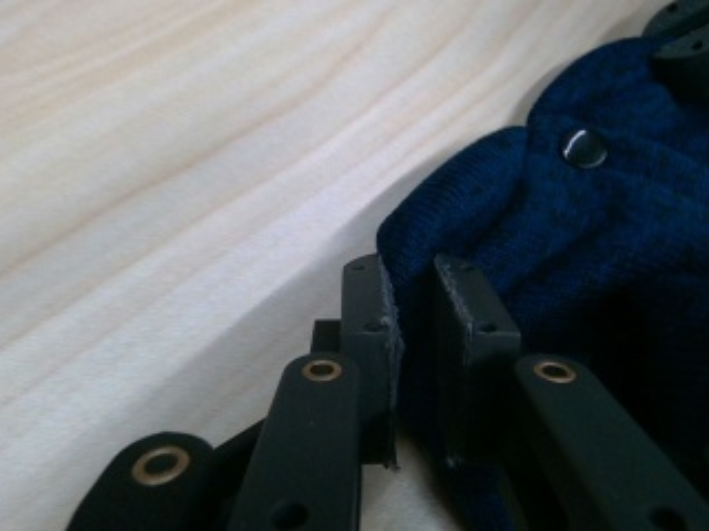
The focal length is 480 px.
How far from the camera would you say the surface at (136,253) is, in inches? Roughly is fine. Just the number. 4
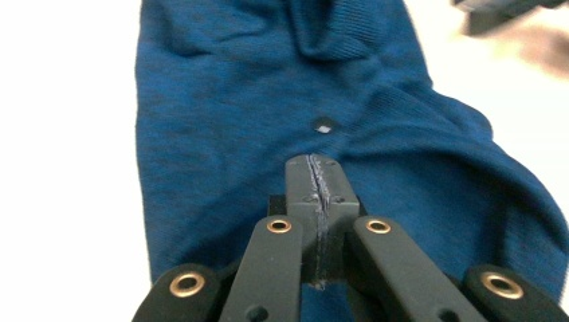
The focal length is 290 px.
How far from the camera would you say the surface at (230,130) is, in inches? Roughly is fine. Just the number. 6
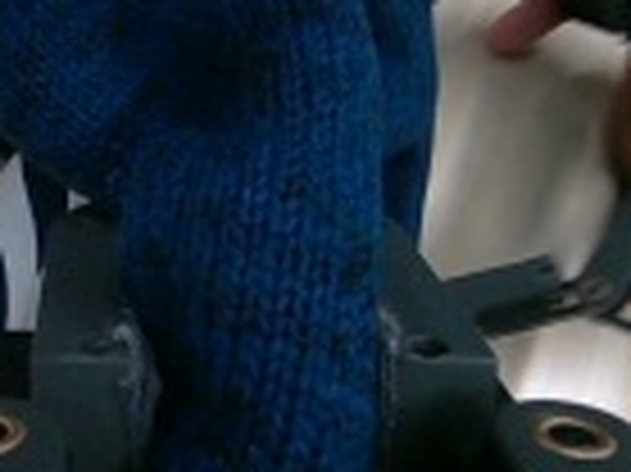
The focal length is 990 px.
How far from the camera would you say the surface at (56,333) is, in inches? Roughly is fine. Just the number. 3
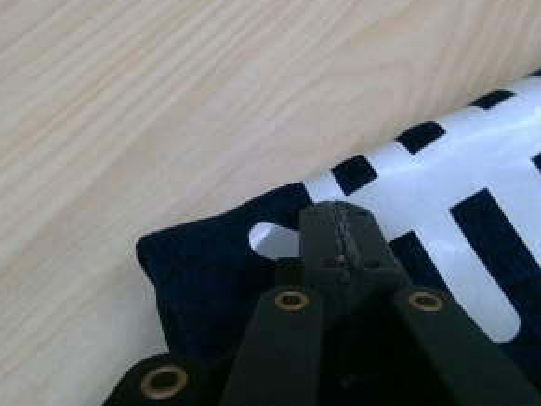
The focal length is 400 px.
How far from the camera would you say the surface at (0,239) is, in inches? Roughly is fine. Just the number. 5
